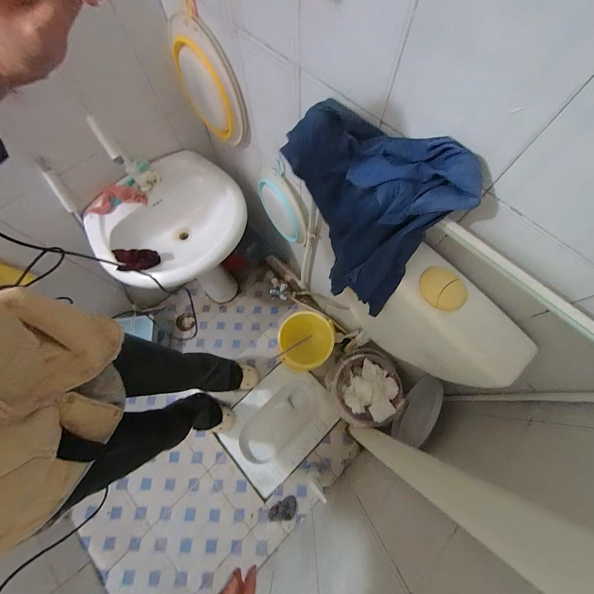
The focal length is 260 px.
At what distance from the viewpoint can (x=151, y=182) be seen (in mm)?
890

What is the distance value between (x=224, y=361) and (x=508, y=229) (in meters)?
1.060

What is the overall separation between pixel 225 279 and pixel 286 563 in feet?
4.299

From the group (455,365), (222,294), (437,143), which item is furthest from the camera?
(222,294)

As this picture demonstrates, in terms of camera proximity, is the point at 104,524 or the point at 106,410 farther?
the point at 104,524

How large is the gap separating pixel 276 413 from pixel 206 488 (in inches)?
16.12

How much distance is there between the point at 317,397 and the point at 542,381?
88.7 cm

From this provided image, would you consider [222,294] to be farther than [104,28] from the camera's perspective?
Yes

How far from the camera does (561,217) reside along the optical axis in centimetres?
32.8

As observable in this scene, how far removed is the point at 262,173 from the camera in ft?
2.733

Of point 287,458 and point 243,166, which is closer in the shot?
point 243,166

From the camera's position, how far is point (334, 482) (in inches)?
42.04

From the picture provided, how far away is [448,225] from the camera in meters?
0.401

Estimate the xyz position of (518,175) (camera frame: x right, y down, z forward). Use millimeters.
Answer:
(292, -160, 337)

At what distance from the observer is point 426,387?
89.7 cm

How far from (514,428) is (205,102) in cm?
115.2

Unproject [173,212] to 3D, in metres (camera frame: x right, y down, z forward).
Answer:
(-0.458, -0.311, 0.945)

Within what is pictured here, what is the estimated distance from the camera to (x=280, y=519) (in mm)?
1014

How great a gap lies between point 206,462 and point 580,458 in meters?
1.202

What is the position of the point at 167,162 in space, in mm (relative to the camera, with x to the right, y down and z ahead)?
(-453, -472, 896)

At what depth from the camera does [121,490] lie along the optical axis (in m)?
1.037

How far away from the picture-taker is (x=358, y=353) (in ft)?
3.428

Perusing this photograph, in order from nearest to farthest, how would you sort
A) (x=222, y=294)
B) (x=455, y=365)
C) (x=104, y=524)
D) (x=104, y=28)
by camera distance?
(x=455, y=365) → (x=104, y=28) → (x=104, y=524) → (x=222, y=294)
